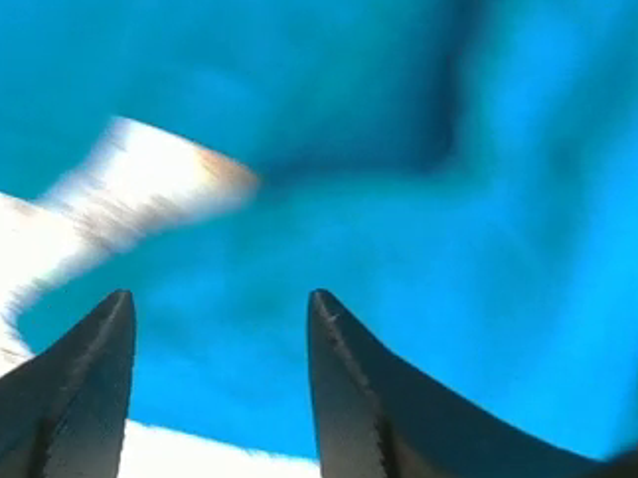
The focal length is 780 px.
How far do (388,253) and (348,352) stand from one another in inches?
5.65

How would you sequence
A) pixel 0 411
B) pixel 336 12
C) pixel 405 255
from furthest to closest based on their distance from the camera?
pixel 405 255 > pixel 336 12 > pixel 0 411

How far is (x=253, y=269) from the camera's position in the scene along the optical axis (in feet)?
0.822

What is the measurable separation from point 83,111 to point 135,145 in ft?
0.062

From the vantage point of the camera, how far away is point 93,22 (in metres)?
0.225

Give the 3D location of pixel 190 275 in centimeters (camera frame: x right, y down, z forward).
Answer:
(-4.2, 1.2, 25.0)

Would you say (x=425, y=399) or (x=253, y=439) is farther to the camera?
(x=253, y=439)

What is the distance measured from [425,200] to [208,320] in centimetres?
8.0

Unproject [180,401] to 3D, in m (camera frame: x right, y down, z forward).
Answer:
(-0.047, 0.055, 0.261)

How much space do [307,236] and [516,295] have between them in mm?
70

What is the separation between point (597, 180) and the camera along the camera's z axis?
0.249 meters

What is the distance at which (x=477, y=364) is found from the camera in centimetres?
26.3

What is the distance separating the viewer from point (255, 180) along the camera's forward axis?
0.243m

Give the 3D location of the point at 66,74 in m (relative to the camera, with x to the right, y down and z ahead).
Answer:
(-0.077, -0.051, 0.229)

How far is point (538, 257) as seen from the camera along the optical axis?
0.254 meters

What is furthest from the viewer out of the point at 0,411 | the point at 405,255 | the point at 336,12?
the point at 405,255

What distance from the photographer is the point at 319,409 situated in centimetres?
12.7

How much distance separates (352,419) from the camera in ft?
0.305

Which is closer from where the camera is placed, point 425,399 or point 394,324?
point 425,399

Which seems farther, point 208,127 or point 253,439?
point 253,439

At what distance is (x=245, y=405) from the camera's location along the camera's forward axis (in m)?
0.263

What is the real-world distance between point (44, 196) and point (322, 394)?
0.502ft

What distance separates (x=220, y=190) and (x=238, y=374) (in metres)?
0.062
